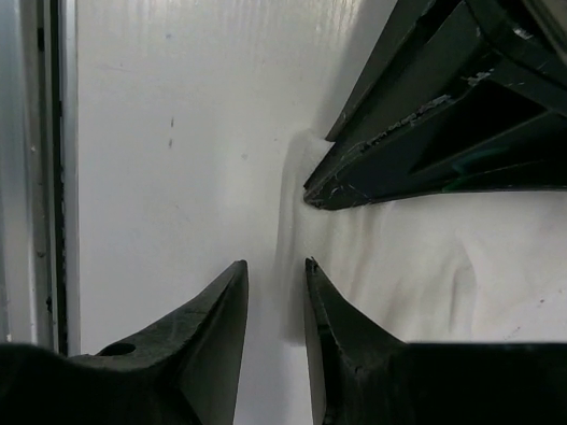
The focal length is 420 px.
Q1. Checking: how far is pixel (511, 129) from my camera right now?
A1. 11.7 cm

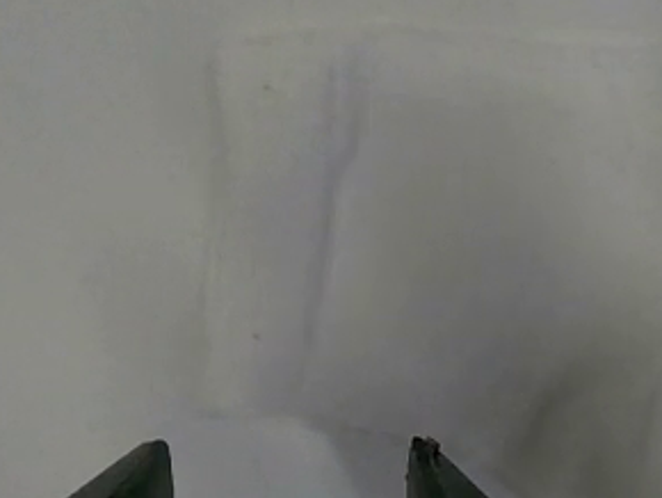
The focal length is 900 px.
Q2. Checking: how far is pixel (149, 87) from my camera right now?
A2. 17.4 cm

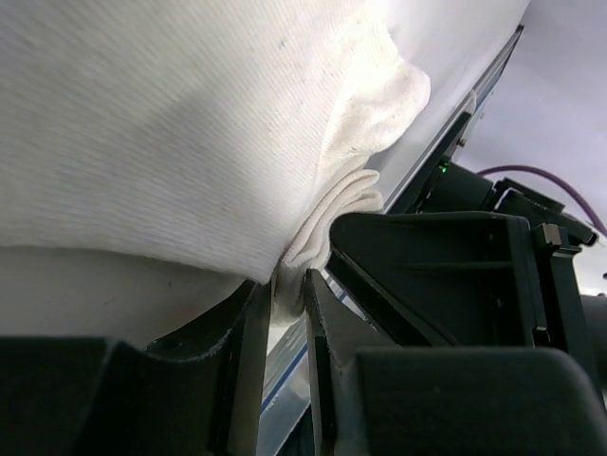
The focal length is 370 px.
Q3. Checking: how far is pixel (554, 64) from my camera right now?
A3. 51.3 cm

